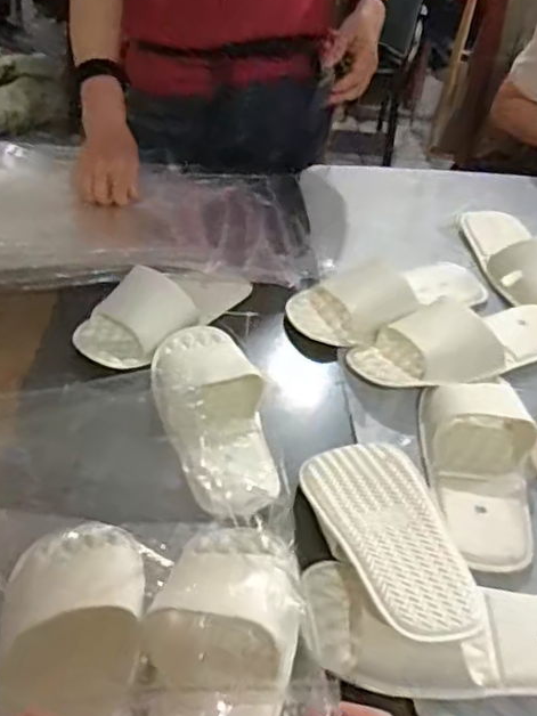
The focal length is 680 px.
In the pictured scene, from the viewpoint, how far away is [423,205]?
1010mm

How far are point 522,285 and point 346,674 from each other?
0.536 m

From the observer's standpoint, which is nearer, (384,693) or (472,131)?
(384,693)

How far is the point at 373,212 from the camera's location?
99.2 cm

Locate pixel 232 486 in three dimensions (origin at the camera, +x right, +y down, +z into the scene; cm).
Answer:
(-3.1, 11.0, 57.8)

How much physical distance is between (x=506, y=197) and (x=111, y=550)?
2.649 feet

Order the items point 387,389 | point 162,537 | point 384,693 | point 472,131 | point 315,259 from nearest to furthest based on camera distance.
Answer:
point 384,693 → point 162,537 → point 387,389 → point 315,259 → point 472,131

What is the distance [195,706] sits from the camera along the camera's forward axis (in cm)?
41.5

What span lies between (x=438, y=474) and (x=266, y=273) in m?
0.301

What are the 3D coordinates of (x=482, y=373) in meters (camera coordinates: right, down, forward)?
(0.221, 0.016, 0.704)

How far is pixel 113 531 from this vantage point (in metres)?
0.547

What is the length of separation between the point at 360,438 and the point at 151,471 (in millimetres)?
206

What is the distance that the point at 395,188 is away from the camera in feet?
3.488

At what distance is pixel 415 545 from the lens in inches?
19.89

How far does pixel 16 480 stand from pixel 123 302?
0.235 meters

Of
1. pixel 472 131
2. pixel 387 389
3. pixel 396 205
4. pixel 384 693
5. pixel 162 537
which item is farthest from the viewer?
pixel 472 131

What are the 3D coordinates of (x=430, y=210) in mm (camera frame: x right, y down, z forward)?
(235, -214, 995)

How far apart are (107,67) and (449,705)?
2.867ft

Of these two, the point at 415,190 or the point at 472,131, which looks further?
the point at 472,131

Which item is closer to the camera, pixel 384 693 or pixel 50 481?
pixel 384 693

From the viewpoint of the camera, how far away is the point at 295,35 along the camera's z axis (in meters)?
0.987

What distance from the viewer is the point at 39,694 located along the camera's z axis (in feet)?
1.405

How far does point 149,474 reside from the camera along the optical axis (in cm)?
60.2
